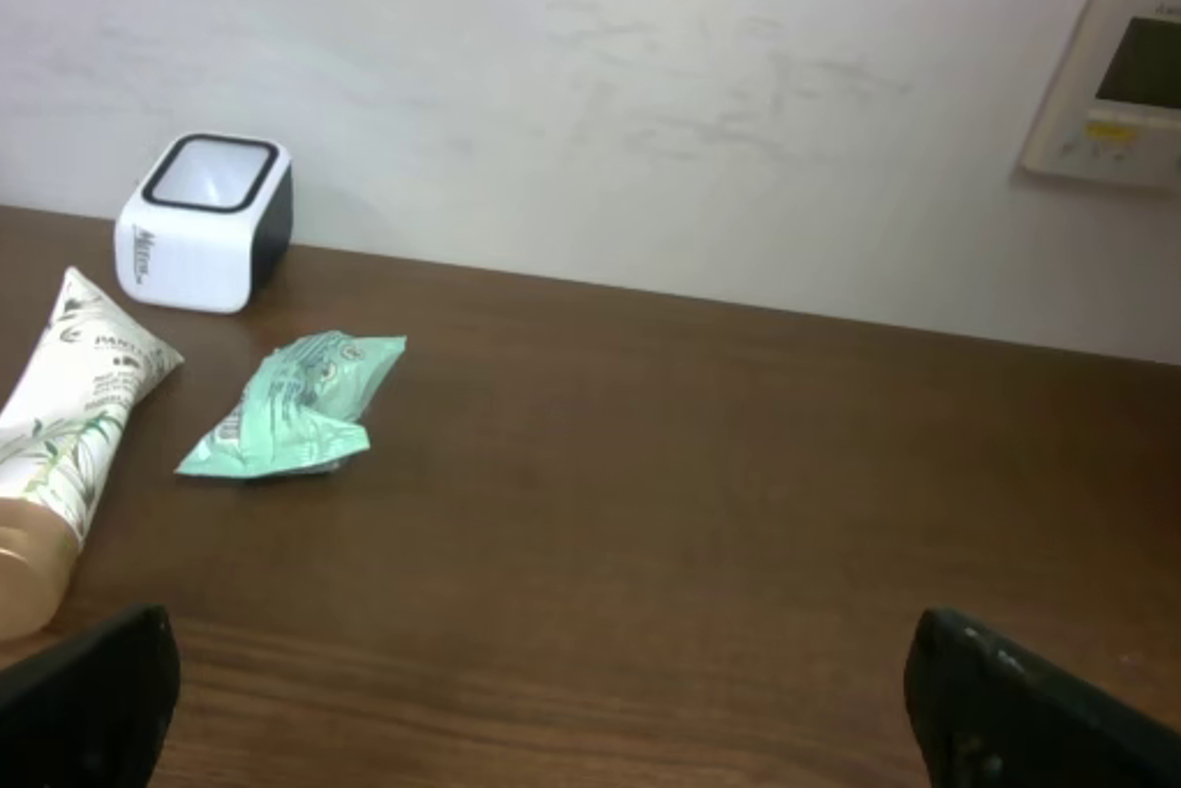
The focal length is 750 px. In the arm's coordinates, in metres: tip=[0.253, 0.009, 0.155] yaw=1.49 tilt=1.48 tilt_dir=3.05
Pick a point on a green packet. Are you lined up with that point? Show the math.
Green packet: at (292, 430)
Spot straight below the gripper: below the image
Offset right in the image ≈ -0.101 m
Offset up in the image ≈ 0.225 m
Image right, in the arm's axes = (cos(yaw), sin(yaw)) = (cos(1.49), sin(1.49)) = (0.081, 0.997)
Image up, in the arm's axes = (-sin(yaw), cos(yaw)) = (-0.997, 0.081)
Move = offset right · image right + offset up · image up = -0.101 · (0.081, 0.997) + 0.225 · (-0.997, 0.081) = (-0.233, -0.082) m
Goal = tip + move = (0.253, 0.009) + (-0.233, -0.082) = (0.020, -0.073) m
Length of the move = √((-0.233)² + (-0.082)²) = 0.247 m
Lined up (within 0.02 m)? 0.247 ≥ 0.02, so no
